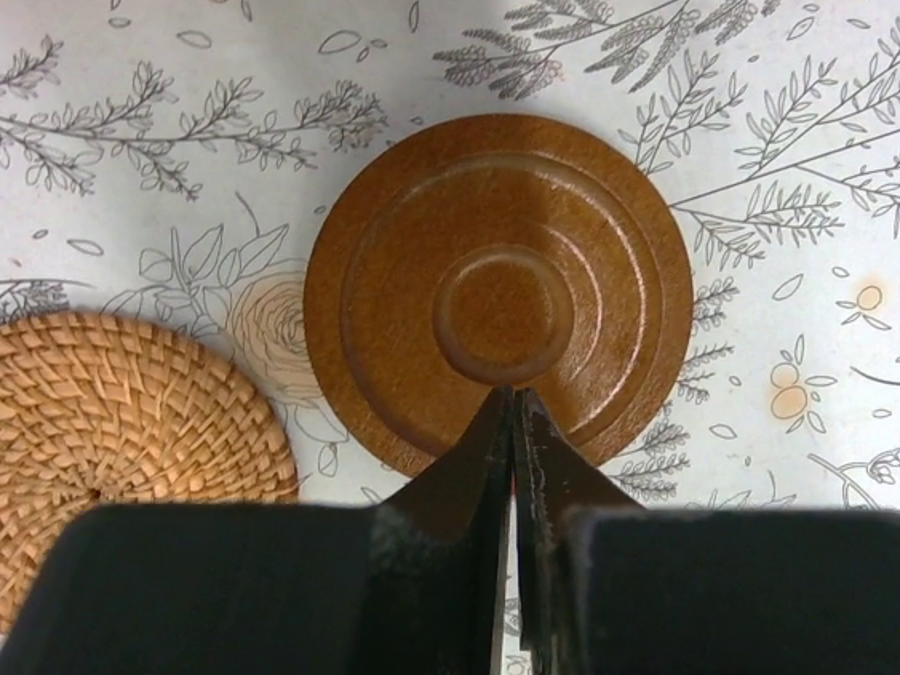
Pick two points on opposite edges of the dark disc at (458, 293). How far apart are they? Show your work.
Real size ≈ 10.7 cm
Edges: (305, 302), (691, 280)
Size in pixels = √((691 − 305)² + (302 − 280)²) = 387 px
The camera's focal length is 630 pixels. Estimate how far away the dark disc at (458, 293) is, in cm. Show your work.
Depth = focal length × real size ÷ size in pixels = 630 × 10.7 ÷ 387 = 17.4 cm
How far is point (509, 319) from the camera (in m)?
0.180
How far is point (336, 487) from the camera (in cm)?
19.2
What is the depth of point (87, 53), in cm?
15.6
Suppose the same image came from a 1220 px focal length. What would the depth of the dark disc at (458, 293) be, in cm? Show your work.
Depth = focal length × real size ÷ size in pixels = 1220 × 10.7 ÷ 387 = 33.7 cm
